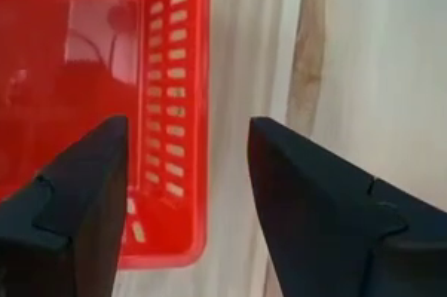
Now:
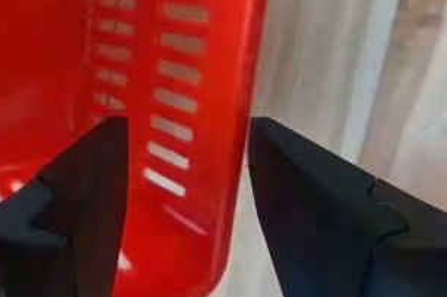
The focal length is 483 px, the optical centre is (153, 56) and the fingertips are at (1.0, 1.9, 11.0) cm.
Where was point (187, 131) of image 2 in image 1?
[181, 149]
